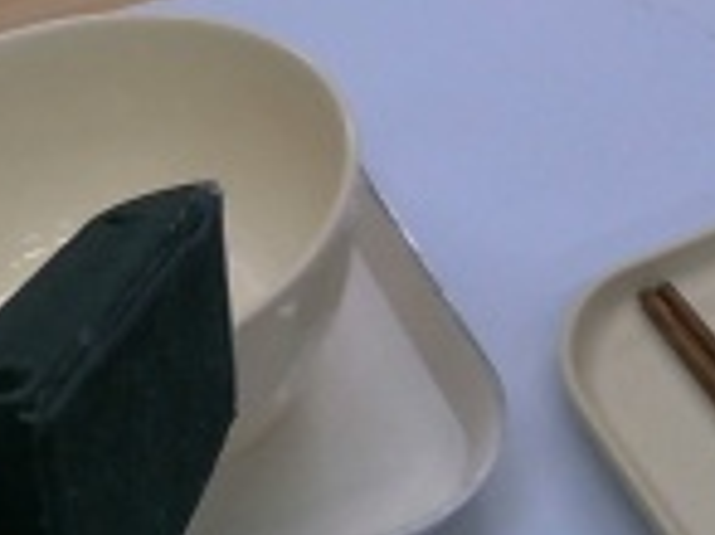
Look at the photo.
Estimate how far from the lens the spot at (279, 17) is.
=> 38.3 cm
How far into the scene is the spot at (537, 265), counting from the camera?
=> 28.2 cm
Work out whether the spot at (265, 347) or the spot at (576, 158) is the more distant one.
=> the spot at (576, 158)
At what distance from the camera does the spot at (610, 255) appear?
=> 28.2 cm
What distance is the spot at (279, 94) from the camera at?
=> 25.1 cm
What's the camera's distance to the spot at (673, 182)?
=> 29.9 cm
